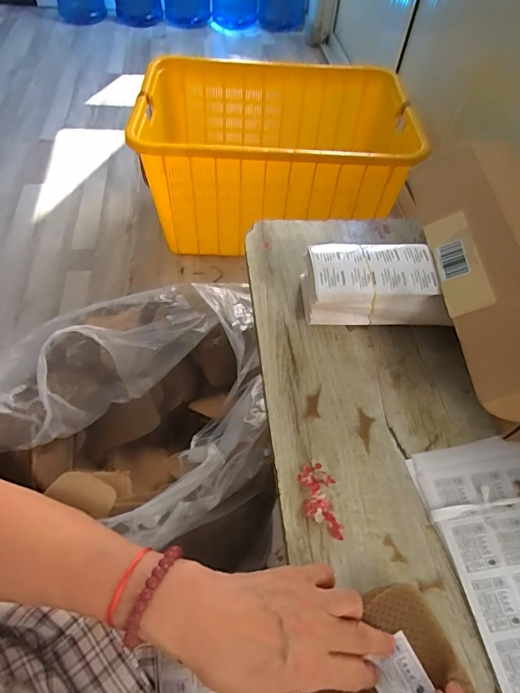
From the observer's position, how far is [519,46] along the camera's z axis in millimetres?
1100

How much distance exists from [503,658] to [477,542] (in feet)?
0.286

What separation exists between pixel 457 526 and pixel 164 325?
552 millimetres

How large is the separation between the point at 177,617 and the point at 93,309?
0.632 meters

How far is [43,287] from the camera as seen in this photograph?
1.323m

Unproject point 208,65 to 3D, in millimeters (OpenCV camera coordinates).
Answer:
(-168, -911, 1404)

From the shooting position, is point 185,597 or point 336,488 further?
point 336,488

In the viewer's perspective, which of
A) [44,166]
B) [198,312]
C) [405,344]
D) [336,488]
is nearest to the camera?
[336,488]

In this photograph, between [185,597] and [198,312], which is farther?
[198,312]

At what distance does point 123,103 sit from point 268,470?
2.202 metres

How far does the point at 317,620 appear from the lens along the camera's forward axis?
0.293 meters

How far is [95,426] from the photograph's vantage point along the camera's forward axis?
2.428 ft

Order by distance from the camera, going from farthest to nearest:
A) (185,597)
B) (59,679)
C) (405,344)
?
(405,344) → (59,679) → (185,597)

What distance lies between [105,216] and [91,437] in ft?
3.516

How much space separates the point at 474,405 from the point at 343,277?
8.24 inches

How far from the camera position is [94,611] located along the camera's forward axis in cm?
28.0

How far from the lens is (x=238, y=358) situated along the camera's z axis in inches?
28.33

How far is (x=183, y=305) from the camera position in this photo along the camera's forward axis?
0.809 m

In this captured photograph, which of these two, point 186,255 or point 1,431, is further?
point 186,255

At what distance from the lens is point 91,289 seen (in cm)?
134.9

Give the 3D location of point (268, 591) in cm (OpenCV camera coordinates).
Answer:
(0.6, 17.0, 30.0)

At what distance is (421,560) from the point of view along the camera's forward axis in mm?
393

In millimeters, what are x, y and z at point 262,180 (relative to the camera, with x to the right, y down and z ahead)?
(7, -441, 1153)
